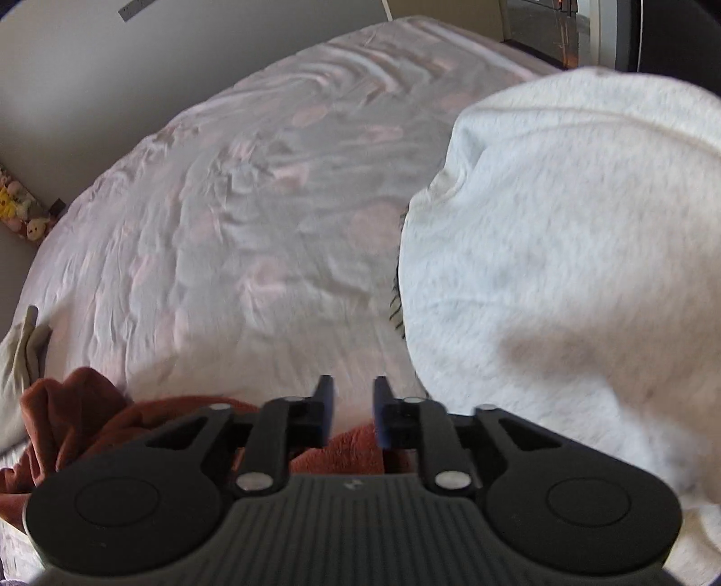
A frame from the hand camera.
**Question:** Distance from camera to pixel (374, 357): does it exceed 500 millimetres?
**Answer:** Nope

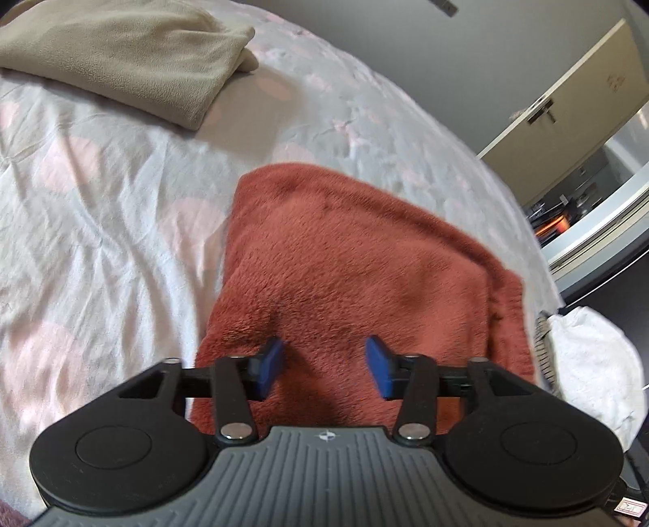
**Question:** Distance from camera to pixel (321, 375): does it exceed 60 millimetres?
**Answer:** Yep

